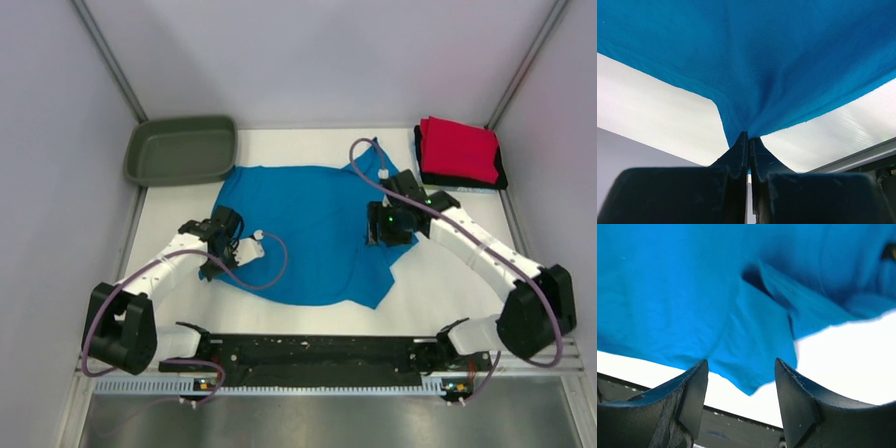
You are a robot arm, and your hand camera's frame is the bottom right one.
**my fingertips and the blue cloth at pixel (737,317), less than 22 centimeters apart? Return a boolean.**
True

